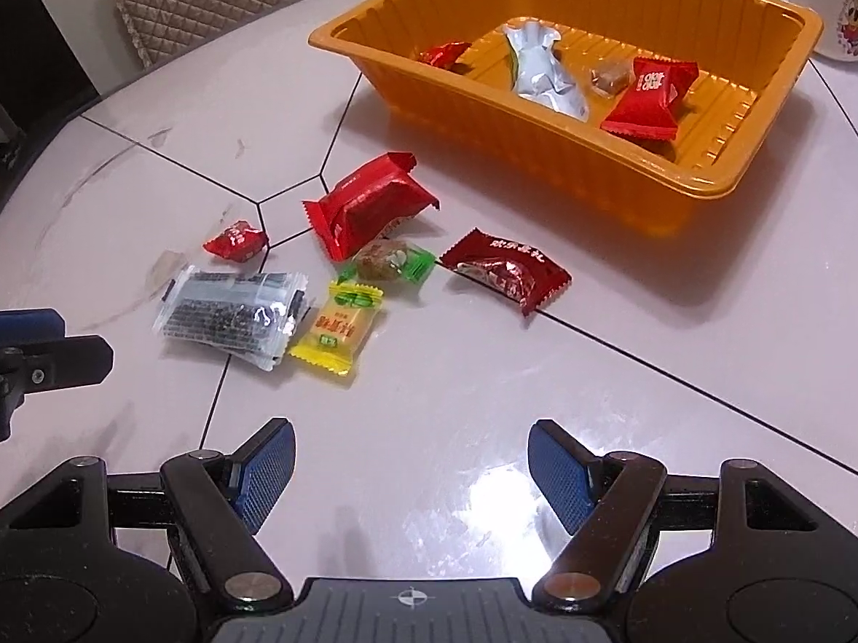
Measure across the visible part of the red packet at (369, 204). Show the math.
True size ≈ 5.9 cm
Edges: (317, 234), (413, 179)
Apparent size = √((413 - 317)² + (234 - 179)²) = 111 px
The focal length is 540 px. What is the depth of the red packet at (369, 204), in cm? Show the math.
Depth = focal length · true size / apparent size = 540 · 5.9 / 111 = 28.7 cm
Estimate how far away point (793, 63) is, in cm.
21.4
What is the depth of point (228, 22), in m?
1.034
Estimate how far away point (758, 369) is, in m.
0.203
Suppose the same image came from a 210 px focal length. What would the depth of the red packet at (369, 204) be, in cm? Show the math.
Depth = focal length · true size / apparent size = 210 · 5.9 / 111 = 11.2 cm
